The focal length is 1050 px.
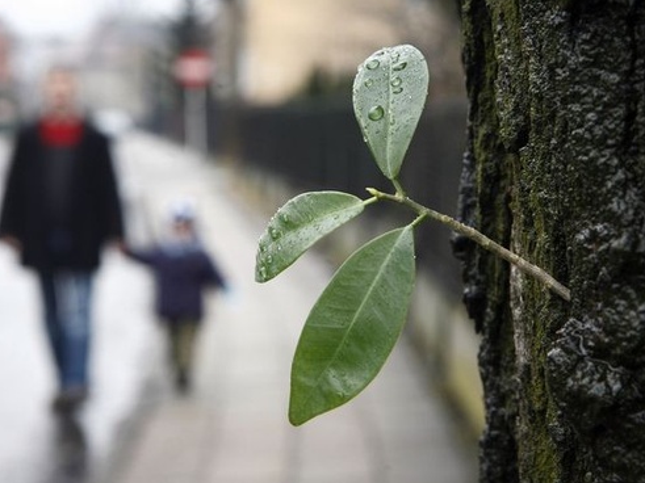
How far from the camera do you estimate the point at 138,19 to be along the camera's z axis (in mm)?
63683

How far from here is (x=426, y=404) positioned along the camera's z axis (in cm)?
544

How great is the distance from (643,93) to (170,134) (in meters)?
51.4

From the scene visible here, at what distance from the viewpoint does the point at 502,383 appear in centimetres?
96

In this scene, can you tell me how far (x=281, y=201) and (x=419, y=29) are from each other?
345 cm

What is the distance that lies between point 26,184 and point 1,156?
32.8 metres

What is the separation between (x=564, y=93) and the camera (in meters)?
0.68

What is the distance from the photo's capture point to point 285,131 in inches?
646

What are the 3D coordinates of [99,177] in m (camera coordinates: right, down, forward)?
(-1.15, -0.33, 5.41)

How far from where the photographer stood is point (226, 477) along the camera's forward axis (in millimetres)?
4451

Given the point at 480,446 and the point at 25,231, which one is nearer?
the point at 480,446

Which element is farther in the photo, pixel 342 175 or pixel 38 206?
pixel 342 175

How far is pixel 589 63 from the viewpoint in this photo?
2.16ft

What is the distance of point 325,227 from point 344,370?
0.10 m

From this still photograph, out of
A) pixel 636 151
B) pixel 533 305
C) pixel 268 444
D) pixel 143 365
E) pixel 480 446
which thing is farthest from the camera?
pixel 143 365

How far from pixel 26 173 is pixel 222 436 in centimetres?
167

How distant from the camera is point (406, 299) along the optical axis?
71 cm

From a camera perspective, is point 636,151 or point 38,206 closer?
point 636,151

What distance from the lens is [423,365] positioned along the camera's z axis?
20.3 ft

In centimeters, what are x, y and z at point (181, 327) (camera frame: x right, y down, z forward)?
(-80, 49, 595)

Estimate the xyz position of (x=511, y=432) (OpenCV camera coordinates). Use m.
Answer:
(0.17, 0.17, 0.96)

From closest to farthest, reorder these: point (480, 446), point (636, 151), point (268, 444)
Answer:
point (636, 151), point (480, 446), point (268, 444)

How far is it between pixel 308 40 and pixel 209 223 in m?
17.5
